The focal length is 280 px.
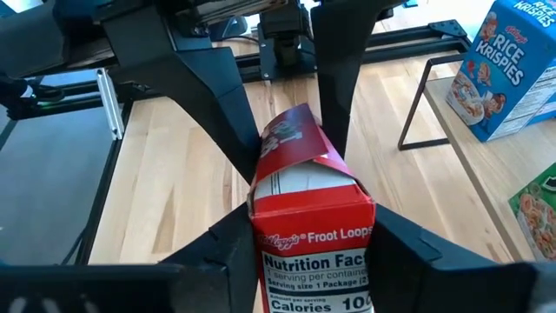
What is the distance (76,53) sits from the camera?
0.338 feet

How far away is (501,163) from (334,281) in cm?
29.2

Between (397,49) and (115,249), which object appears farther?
(397,49)

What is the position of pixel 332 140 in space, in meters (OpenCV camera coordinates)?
(0.020, -0.007, 0.116)

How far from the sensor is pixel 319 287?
0.285 feet

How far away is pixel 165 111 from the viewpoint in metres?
0.608

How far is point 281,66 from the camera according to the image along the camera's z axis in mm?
606

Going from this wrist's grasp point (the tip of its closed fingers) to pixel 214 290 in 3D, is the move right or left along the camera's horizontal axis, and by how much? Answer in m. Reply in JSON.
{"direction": "left", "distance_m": 0.024}

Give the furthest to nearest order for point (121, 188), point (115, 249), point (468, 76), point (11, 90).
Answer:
1. point (11, 90)
2. point (121, 188)
3. point (115, 249)
4. point (468, 76)

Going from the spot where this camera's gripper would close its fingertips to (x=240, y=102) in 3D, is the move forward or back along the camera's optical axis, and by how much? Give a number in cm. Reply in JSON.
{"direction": "forward", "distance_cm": 2.3}

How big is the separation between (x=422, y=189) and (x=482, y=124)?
169 millimetres

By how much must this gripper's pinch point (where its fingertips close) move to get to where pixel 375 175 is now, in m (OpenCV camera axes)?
(0.142, 0.012, 0.354)

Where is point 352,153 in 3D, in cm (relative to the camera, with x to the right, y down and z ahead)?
(12.1, -0.5, 49.1)

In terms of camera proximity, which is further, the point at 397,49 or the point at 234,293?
the point at 397,49

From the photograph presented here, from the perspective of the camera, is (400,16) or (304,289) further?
(400,16)

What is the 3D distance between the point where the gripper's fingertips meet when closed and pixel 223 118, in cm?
4.9

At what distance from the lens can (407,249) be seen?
0.209 feet

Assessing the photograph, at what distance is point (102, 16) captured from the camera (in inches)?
3.74

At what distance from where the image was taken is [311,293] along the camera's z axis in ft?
0.288

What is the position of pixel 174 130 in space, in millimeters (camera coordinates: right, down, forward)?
(-223, -52, 573)

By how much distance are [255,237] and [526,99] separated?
290mm

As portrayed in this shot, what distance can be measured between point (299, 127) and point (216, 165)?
0.421 m

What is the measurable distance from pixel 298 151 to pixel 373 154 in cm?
42.0

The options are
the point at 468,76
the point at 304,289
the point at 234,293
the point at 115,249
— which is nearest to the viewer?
the point at 234,293

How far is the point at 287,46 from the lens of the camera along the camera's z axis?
1.883 feet

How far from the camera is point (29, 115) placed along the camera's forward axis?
25.61 inches

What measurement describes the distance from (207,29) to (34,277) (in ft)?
0.358
